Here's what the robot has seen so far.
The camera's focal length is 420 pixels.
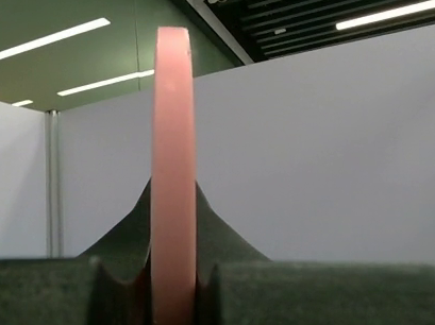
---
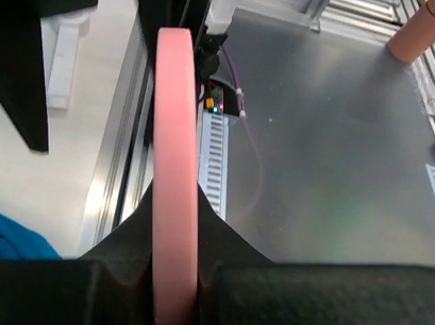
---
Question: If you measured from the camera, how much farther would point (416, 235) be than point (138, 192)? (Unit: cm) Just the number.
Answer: 49.2

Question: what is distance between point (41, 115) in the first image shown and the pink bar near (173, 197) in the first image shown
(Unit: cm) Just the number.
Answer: 102.8

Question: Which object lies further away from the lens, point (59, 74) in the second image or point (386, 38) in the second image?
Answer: point (386, 38) in the second image

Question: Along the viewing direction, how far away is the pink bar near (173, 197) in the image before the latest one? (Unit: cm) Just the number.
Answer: 7.7

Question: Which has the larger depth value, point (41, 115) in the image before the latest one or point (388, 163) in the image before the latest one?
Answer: point (41, 115) in the image before the latest one

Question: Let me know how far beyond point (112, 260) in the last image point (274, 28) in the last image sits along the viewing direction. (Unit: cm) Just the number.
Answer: 70.4

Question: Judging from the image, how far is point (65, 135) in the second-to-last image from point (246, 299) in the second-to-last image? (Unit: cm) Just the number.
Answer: 105.0

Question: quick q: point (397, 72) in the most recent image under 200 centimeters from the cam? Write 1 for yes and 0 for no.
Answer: 1

